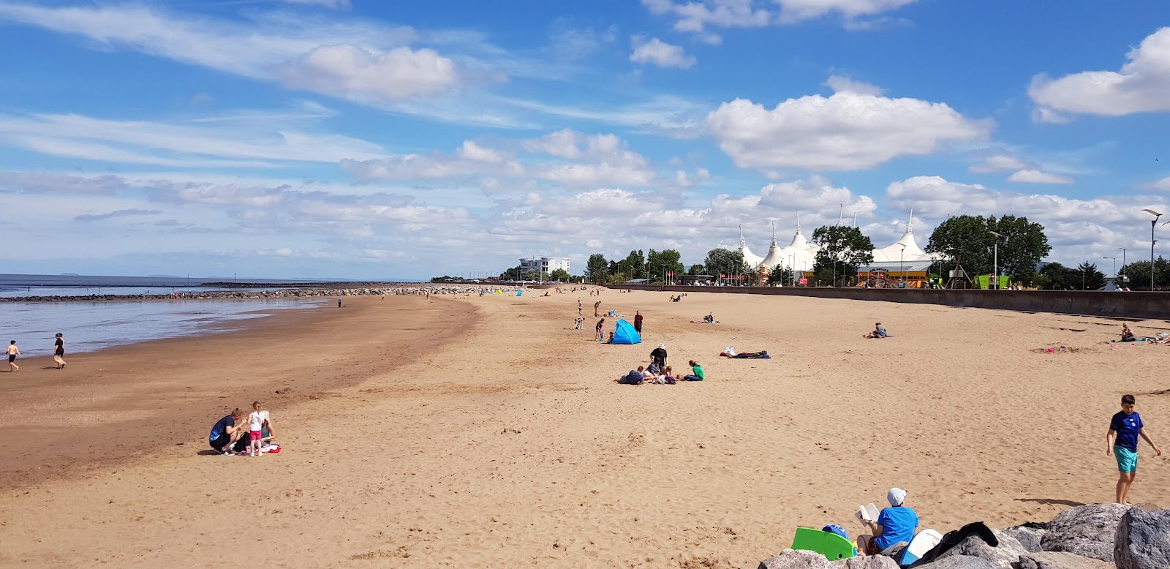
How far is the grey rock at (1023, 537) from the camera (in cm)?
644.9
